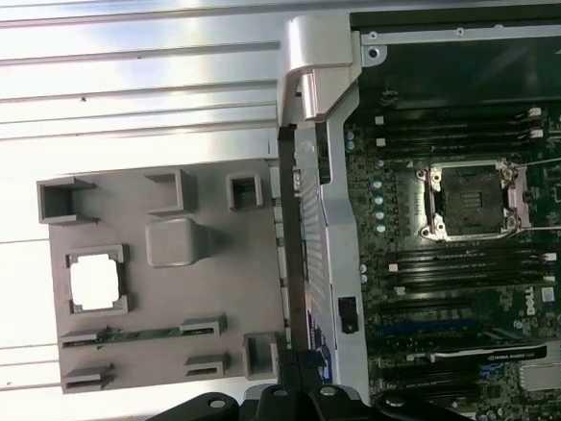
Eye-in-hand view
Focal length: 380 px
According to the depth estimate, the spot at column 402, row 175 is 36.3 cm from the camera.
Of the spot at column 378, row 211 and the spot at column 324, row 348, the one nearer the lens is the spot at column 324, row 348.
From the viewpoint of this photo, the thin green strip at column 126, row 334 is 35.1 cm away.
